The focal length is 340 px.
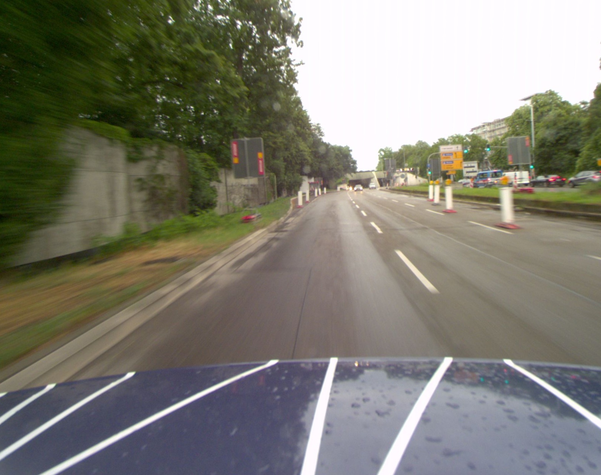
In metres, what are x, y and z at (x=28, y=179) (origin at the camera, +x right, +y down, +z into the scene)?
(-4.49, -1.01, 6.09)

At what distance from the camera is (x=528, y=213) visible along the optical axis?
14.7 meters

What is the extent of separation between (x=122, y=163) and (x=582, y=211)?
1697 centimetres

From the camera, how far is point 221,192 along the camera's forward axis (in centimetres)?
2837

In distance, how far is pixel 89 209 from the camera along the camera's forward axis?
36.3 feet

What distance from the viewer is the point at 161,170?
51.0ft

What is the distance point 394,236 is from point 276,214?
924 cm

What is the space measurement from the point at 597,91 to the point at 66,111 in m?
44.7

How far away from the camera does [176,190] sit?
16578 mm

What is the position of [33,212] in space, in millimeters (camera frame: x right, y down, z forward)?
(-4164, -439, 5814)

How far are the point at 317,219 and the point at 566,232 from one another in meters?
10.3

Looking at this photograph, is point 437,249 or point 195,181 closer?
point 437,249

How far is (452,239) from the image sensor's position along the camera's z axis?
9.44 m

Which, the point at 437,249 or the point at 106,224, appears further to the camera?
the point at 106,224

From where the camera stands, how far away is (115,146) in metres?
11.9

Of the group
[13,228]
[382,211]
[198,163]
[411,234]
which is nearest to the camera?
[13,228]

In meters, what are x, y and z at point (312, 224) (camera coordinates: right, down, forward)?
(0.64, -0.61, 14.91)

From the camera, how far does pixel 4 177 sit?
17.4 feet

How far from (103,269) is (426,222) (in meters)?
10.9

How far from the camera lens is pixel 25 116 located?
5.53 meters

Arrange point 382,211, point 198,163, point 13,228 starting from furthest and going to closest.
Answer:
point 198,163 > point 382,211 > point 13,228

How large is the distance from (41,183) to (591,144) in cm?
4909

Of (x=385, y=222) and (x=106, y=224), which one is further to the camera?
(x=385, y=222)
